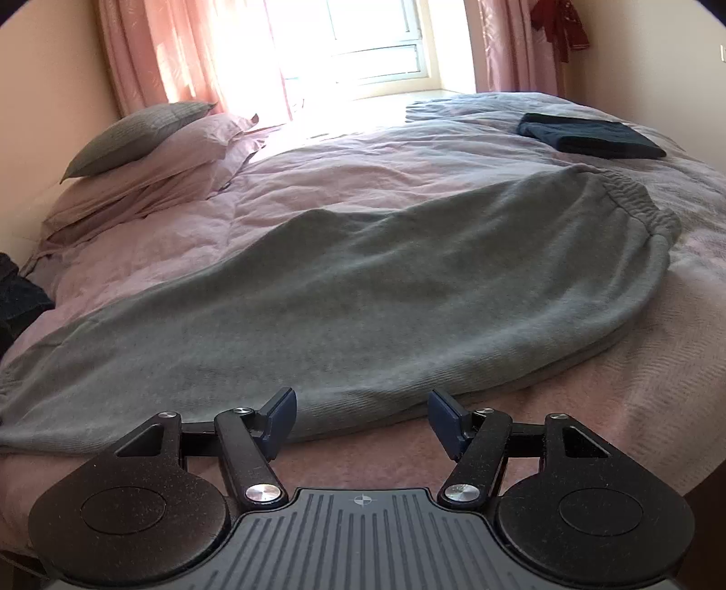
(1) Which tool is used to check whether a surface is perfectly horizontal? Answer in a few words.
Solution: A spirit level
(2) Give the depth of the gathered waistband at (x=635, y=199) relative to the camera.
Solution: 23.0 cm.
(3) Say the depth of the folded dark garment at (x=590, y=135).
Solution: 51.9 cm.
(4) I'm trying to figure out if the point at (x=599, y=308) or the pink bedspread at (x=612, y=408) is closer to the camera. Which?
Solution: The pink bedspread at (x=612, y=408).
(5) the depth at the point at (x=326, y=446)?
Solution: 17.5 cm.
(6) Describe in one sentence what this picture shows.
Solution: A black two-fingered gripper faces a bed with pink bedding, with a piece of grey fabric spread across it and a bright window behind.
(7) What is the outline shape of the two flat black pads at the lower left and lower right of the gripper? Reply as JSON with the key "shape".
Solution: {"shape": "round"}
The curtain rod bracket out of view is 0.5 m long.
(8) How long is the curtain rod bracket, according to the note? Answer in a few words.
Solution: 0.5 m
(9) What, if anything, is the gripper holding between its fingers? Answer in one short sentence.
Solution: The gripper is holding nothing between its fingers.
